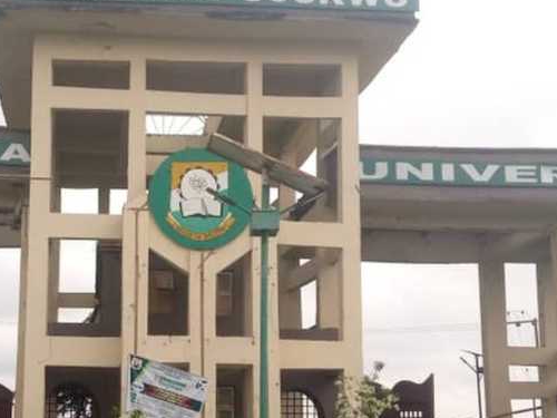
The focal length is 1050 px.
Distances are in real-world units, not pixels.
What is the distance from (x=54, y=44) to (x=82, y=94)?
4.15ft

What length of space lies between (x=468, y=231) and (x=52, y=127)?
11.1 m

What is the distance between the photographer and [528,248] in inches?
1162

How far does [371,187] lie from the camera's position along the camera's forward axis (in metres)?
24.4

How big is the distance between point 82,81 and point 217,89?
10.9 feet

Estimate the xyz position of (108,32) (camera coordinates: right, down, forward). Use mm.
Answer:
(-3659, -3798, 22478)

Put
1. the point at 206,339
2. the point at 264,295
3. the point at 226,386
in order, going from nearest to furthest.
the point at 264,295 < the point at 206,339 < the point at 226,386

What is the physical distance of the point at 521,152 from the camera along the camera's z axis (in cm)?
2538

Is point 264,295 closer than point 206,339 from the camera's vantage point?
Yes

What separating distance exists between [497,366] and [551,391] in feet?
5.34

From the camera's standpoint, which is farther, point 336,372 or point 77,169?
point 77,169

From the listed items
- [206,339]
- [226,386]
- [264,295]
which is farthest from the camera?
[226,386]

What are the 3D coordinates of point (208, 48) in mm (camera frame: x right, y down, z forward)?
(-1524, -3510, 22973)

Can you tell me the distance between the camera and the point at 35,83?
22.3 m

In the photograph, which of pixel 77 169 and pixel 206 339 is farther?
pixel 77 169

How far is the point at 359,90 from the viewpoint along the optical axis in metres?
24.4

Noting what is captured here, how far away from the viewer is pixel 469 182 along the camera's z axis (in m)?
25.0

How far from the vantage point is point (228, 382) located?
24.9 meters

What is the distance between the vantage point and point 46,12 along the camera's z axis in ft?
70.3

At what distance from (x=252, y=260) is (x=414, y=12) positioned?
6.25 metres

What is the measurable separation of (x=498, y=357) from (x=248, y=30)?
11.8 metres

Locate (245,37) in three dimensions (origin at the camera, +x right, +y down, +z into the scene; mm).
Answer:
(-720, -3739, 22944)

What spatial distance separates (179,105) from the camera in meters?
22.5
